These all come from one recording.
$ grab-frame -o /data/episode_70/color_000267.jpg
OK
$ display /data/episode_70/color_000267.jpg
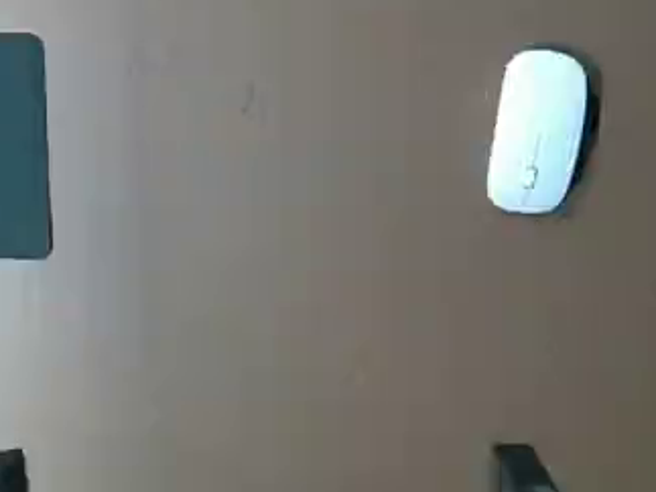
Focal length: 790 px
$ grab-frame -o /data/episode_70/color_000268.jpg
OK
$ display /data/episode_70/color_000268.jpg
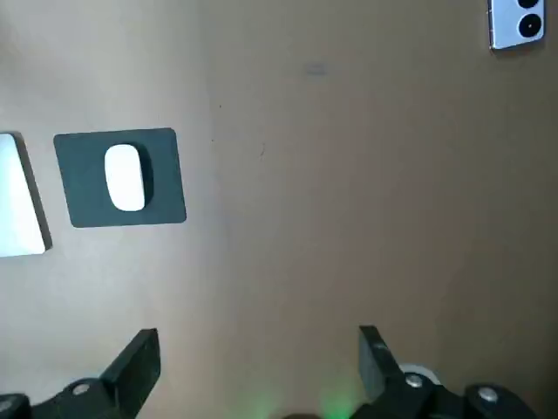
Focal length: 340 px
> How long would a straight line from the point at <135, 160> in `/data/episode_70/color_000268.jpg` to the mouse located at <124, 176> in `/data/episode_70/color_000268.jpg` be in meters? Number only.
0.035
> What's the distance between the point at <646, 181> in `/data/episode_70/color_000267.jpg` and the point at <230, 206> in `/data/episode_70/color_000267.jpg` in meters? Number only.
0.295
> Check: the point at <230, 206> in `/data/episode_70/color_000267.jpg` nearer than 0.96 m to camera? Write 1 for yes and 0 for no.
1
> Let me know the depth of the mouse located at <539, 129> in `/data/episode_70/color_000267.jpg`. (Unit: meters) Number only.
0.526
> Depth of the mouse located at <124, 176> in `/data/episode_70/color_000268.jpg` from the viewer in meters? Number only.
0.564
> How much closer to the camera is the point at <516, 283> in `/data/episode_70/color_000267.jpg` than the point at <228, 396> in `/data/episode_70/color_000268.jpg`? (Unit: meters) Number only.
0.115
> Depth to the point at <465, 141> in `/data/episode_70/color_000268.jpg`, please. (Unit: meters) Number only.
0.556
